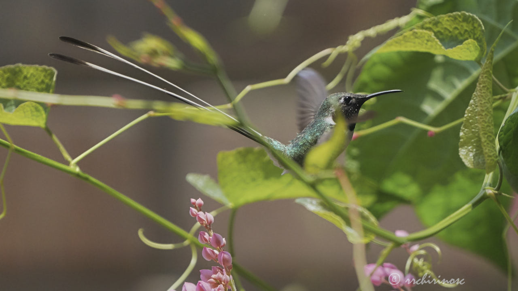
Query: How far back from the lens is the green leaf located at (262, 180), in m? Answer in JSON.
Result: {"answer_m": 0.292}
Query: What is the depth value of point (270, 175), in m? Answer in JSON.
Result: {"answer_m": 0.289}
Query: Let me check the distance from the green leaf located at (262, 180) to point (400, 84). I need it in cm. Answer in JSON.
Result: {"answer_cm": 8.4}
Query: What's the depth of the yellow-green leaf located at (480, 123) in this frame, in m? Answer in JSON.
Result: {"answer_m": 0.240}
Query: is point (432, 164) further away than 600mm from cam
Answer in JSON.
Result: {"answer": false}
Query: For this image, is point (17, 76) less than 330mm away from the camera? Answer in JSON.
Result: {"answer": true}
